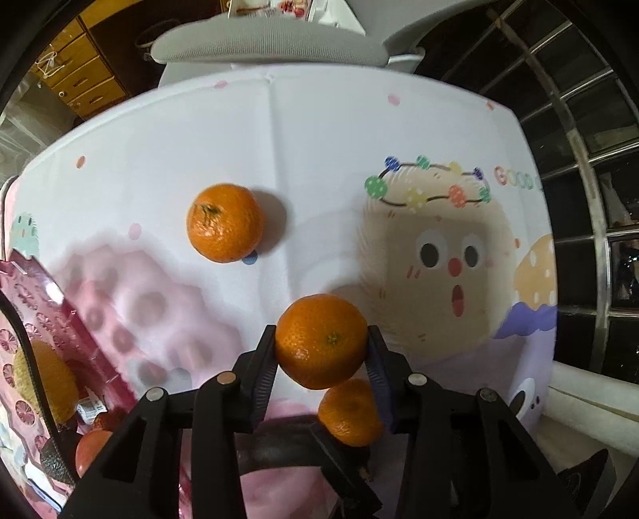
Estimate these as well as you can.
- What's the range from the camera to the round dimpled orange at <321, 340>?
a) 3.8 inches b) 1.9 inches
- a)
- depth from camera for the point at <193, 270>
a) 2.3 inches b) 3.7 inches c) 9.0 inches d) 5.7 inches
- d)
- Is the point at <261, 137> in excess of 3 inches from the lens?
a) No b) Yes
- b)
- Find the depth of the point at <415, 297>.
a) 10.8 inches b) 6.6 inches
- b)
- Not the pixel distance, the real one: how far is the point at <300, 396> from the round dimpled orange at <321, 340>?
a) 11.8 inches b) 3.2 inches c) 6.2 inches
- b)
